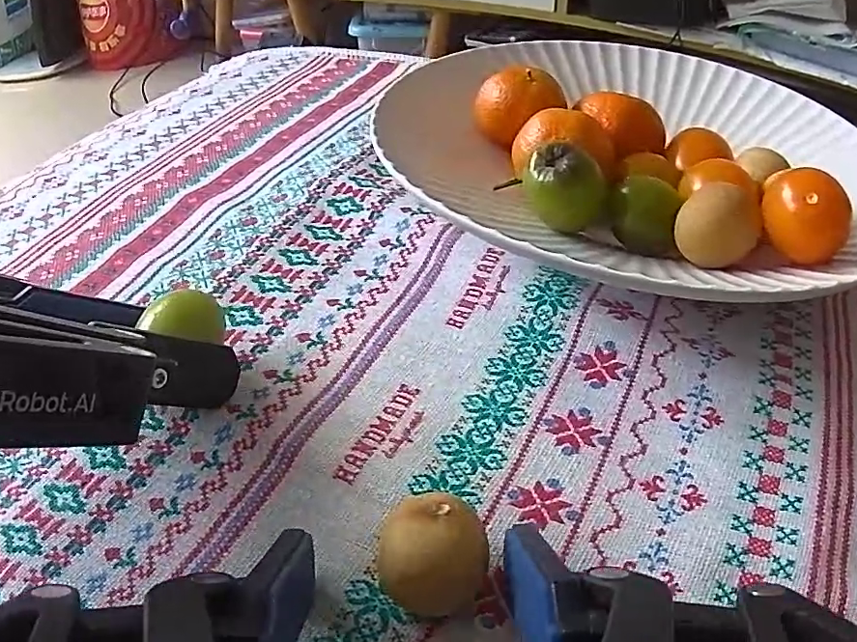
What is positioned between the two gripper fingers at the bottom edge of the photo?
A round, brownish-tan fruit
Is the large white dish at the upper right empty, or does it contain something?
The dish contains several pieces of fruit.
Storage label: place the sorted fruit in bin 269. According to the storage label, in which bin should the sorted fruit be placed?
Bin 269
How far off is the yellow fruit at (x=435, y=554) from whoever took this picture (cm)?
Roughly 11.1 cm
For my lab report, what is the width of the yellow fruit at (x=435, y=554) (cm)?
Roughly 1.8 cm
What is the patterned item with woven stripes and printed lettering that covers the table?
It is a tablecloth.
